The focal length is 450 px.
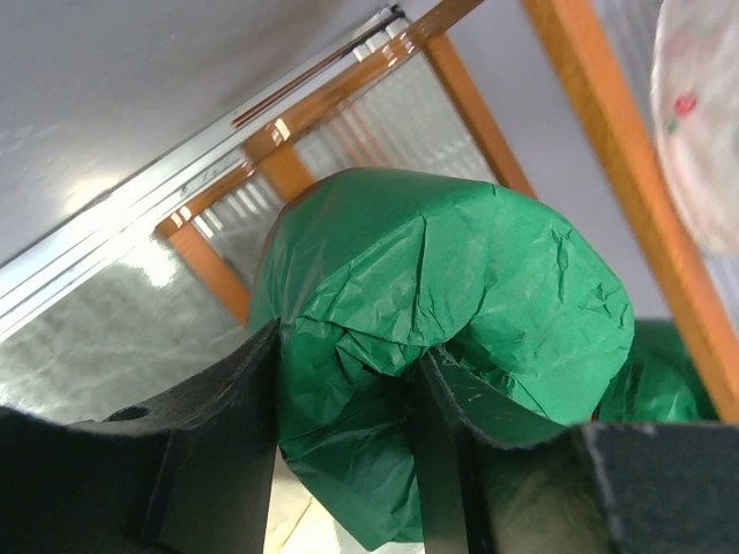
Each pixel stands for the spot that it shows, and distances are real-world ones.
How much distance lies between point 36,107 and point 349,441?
0.437 feet

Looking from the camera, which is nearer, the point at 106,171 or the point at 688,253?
the point at 688,253

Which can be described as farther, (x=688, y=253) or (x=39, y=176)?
(x=39, y=176)

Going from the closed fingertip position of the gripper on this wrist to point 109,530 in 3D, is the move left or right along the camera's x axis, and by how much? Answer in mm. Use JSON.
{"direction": "left", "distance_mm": 23}

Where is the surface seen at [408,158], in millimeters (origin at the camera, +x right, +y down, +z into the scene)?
(39, -118, 439)

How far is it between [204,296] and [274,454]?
10.19 inches

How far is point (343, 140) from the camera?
1.332 feet

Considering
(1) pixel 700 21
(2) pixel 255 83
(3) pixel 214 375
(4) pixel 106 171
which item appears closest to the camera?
(3) pixel 214 375

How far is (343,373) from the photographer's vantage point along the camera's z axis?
11.6 cm

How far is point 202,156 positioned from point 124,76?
0.740 ft

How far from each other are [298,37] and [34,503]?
0.327 metres

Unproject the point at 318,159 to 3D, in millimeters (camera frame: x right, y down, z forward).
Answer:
(-43, -105, 395)

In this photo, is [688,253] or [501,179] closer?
[688,253]

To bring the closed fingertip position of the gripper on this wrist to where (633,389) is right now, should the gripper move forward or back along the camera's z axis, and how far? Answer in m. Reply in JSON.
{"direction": "forward", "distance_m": 0.043}

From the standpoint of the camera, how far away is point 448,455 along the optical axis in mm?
70

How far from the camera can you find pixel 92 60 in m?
0.131

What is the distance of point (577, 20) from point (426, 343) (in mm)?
95

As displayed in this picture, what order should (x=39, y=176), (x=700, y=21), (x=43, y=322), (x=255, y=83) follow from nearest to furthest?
(x=700, y=21)
(x=39, y=176)
(x=43, y=322)
(x=255, y=83)

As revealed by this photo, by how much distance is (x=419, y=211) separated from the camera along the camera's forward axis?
115mm

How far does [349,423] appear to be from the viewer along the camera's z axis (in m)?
0.120

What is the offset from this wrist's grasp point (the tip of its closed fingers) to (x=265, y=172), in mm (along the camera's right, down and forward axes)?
(-44, -70, 70)

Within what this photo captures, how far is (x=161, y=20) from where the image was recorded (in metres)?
0.138

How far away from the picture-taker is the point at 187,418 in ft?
0.240

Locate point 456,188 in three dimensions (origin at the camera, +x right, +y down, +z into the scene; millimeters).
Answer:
(24, -24, 121)

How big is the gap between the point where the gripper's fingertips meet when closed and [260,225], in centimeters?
24.6

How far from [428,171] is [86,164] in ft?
1.016

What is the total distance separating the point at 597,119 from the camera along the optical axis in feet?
0.417
